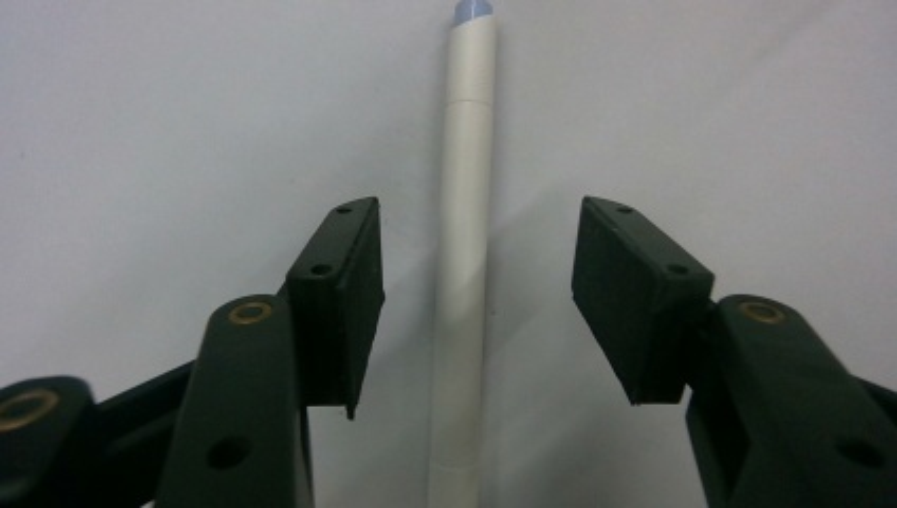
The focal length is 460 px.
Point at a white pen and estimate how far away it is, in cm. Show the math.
Position in the image: (455, 403)
Edge pixels: (439, 253), (485, 255)
Span in the image = sqrt((485 - 439)**2 + (255 - 253)**2) = 46 px
True span ~ 1.2 cm
Depth = focal length * true span / span in the image = 460 * 1.2 / 46 = 12.0 cm
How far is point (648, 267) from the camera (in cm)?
7.0
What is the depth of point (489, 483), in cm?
12.7
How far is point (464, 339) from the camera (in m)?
0.11
